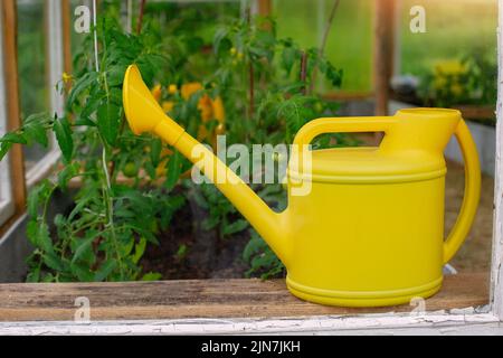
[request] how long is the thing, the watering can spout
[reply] about 0.30 m
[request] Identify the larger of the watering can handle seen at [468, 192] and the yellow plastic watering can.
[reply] the yellow plastic watering can
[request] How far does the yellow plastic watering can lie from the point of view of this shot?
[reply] about 1.75 m
